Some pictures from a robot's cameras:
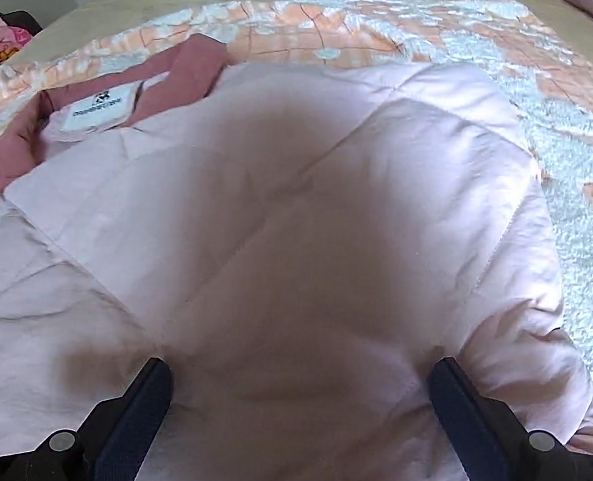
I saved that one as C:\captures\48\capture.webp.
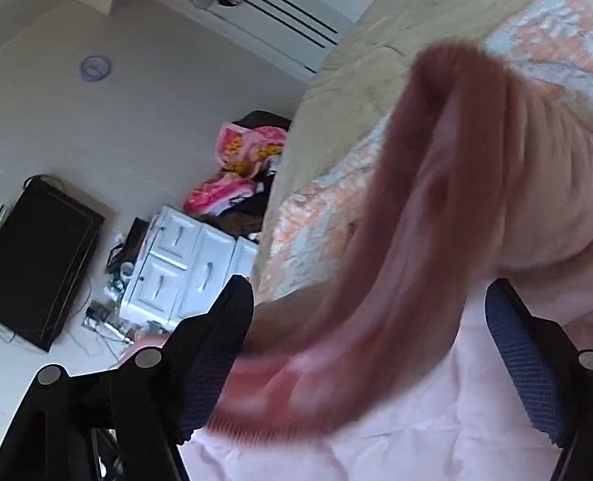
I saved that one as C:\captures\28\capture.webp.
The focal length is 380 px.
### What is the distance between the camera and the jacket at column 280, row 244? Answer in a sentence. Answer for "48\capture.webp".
The distance between the lens and the jacket at column 280, row 244 is 0.118 m.

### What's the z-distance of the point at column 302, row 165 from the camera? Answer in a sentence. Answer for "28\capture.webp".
The distance between the lens and the point at column 302, row 165 is 1.101 m.

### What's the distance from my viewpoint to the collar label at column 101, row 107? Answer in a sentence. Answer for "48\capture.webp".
Along the camera's viewing axis, the collar label at column 101, row 107 is 0.270 m out.

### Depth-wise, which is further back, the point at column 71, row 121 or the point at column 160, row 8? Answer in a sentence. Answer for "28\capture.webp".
Checking the point at column 71, row 121 against the point at column 160, row 8, the farther from the camera turns out to be the point at column 160, row 8.

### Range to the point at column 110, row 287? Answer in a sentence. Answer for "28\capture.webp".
Judging by eye, the point at column 110, row 287 is 1.743 m from the camera.

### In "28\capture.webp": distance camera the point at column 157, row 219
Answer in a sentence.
The camera sees the point at column 157, row 219 at a depth of 1.759 m.

